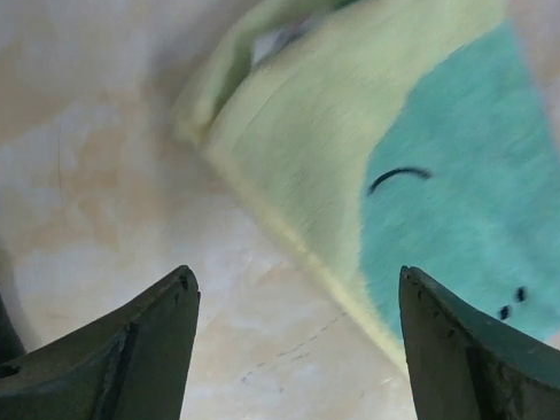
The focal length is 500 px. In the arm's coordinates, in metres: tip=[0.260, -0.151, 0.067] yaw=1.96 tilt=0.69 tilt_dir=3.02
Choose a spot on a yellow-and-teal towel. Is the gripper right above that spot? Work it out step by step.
Yellow-and-teal towel: pixel (375, 140)
Where the gripper would land: (242, 225)
Offset right in the picture ≈ 0.056 m
Offset up in the picture ≈ 0.033 m
Picture right, in the arm's axes = (cos(yaw), sin(yaw)) = (cos(1.96), sin(1.96)) = (-0.379, 0.925)
Picture up, in the arm's axes = (-sin(yaw), cos(yaw)) = (-0.925, -0.379)
Move = offset right × picture right + offset up × picture up = 0.056 × (-0.379, 0.925) + 0.033 × (-0.925, -0.379) = (-0.052, 0.039) m
New position = tip + move = (0.260, -0.151) + (-0.052, 0.039) = (0.208, -0.112) m
Length of the move = √((-0.052)² + 0.039²) = 0.065 m
Lined up (within 0.02 m)? 0.065 ≥ 0.02, so no
